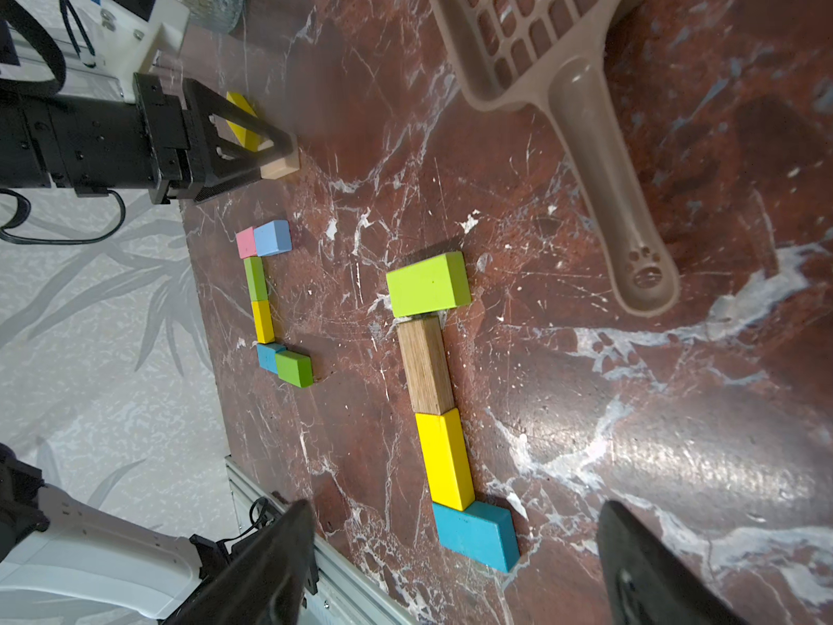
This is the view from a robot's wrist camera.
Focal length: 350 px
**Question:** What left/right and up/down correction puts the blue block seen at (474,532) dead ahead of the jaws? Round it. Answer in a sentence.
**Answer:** Go 0 in to the right and 5 in down.

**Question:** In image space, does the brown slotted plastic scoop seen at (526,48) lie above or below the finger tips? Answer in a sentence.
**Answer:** The brown slotted plastic scoop seen at (526,48) appears above the finger tips in the photo.

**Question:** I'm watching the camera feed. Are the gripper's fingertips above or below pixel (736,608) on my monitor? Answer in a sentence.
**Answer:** The gripper's fingertips appear above pixel (736,608) in the picture.

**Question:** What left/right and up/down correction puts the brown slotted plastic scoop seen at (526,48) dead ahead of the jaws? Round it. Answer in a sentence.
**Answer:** Go 1 in to the right and 5 in up.

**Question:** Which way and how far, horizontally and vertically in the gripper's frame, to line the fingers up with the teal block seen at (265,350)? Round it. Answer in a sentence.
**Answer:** To line the gripper up with the teal block seen at (265,350) in its own frame, it should move 9 in to the left and 6 in down.

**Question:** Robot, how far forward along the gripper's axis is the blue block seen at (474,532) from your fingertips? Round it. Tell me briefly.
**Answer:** Close to 3 in.

